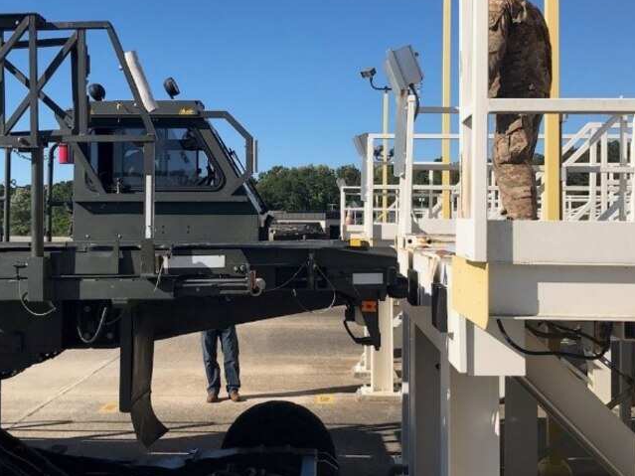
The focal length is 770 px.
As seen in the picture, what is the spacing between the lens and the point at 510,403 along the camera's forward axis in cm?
703

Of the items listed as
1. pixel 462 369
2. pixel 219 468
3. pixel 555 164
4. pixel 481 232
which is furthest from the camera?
pixel 219 468

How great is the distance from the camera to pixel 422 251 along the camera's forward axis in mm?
4081

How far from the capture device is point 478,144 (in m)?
2.80

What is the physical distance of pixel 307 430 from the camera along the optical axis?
21.7 feet

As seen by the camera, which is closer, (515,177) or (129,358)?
(515,177)

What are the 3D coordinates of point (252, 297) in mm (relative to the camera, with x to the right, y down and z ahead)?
(-398, 364, 4705)

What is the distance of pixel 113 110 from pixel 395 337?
25.3 ft

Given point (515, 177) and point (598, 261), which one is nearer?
point (598, 261)

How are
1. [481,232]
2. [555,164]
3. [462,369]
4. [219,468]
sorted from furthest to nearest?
[219,468], [555,164], [462,369], [481,232]

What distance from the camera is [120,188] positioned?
20.7 ft

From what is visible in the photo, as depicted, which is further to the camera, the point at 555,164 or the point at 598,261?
the point at 555,164

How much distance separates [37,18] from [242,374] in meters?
10.1

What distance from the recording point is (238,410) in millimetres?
10660

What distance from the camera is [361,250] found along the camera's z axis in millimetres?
4408

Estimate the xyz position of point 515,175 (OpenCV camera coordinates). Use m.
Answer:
(0.92, -0.29, 3.59)

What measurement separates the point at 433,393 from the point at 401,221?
6.60 feet

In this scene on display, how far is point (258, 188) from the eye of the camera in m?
6.89

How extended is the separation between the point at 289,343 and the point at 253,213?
35.2ft

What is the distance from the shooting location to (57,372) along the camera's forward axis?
13.6 metres

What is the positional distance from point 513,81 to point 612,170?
214cm

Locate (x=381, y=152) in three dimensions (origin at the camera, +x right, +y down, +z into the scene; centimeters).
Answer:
(75, -101, 904)

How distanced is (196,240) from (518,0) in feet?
11.3
